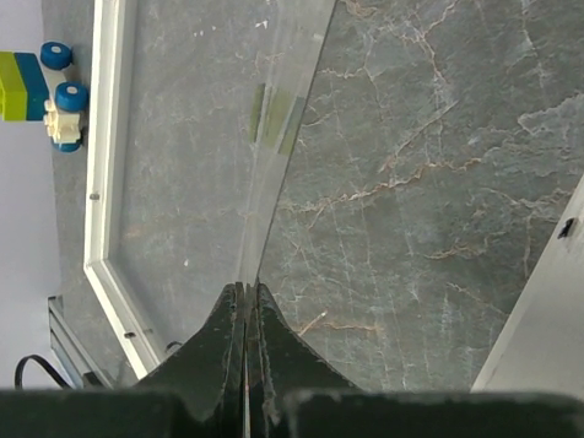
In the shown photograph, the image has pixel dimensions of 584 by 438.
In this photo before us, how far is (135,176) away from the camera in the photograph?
1.234ft

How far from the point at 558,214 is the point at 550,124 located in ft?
0.072

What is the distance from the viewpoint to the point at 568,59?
0.130m

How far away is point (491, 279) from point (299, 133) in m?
0.098

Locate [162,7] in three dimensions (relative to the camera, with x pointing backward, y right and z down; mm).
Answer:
(-313, -77, -125)

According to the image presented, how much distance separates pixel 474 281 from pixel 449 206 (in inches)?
0.90

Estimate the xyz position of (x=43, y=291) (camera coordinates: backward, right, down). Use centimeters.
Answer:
(-69.8, -34.0, 9.9)

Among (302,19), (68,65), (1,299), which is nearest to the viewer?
(302,19)

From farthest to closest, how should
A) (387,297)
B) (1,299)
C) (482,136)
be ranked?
(1,299)
(387,297)
(482,136)

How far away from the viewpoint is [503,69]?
14.4 cm

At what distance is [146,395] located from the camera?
0.108 ft

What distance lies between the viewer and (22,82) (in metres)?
0.457

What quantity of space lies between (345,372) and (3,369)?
64.8 centimetres

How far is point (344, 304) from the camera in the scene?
20.4 centimetres

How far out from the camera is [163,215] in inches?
13.45

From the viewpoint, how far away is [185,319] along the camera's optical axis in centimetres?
32.6

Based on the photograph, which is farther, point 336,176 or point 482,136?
point 336,176

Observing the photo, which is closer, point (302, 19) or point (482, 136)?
point (482, 136)

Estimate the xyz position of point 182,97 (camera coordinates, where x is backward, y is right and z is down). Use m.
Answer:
(-0.302, -0.063, -0.069)

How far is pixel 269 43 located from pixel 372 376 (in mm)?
142

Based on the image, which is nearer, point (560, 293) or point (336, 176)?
point (560, 293)

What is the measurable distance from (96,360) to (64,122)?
0.790ft

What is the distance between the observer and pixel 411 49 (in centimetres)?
16.7
